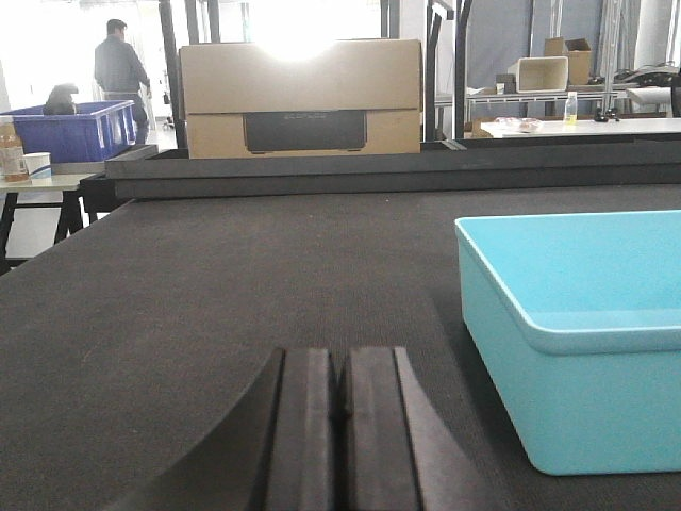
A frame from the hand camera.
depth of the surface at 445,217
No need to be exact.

~86 centimetres

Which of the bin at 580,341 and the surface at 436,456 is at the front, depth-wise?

The surface at 436,456

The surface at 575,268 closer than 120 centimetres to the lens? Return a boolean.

True

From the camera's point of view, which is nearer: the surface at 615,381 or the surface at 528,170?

The surface at 615,381

